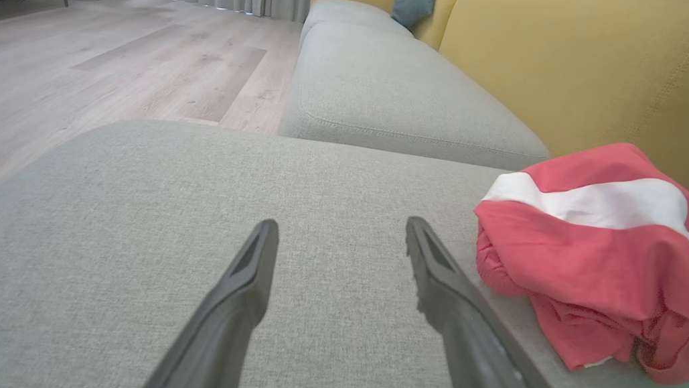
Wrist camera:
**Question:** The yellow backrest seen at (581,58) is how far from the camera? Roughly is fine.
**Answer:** approx. 70 centimeters

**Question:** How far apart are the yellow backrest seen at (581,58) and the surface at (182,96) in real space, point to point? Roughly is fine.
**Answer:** approx. 136 centimeters

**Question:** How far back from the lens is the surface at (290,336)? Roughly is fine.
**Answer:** approx. 19 centimeters

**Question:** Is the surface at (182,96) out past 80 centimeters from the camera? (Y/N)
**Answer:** Y

